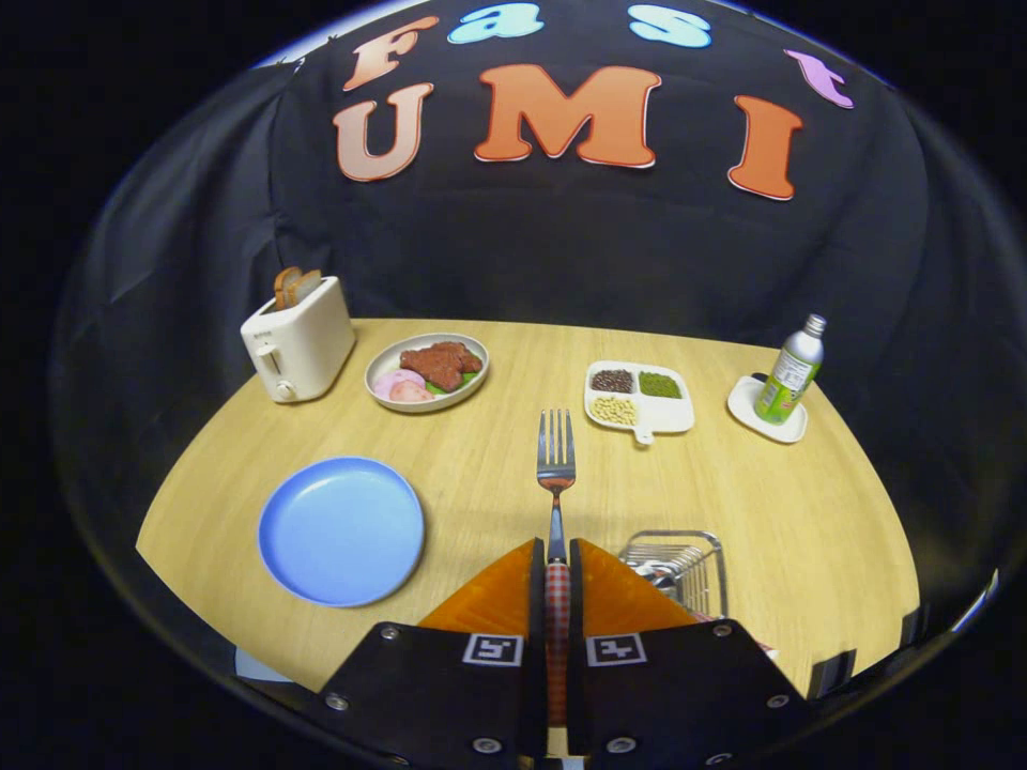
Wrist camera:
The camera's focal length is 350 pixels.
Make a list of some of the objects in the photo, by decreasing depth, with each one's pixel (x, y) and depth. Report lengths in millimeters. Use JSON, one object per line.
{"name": "brown meat", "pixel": [440, 367], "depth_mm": 527}
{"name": "white divided plate", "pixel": [741, 399], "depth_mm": 504}
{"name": "white divided plate", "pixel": [663, 415], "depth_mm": 464}
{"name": "white toaster", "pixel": [297, 352], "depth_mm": 412}
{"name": "bread slice", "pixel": [295, 291], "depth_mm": 405}
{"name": "green bottle", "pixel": [800, 358], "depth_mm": 386}
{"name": "blue plate", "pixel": [349, 530], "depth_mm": 300}
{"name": "metal wire basket", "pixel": [687, 566], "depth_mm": 285}

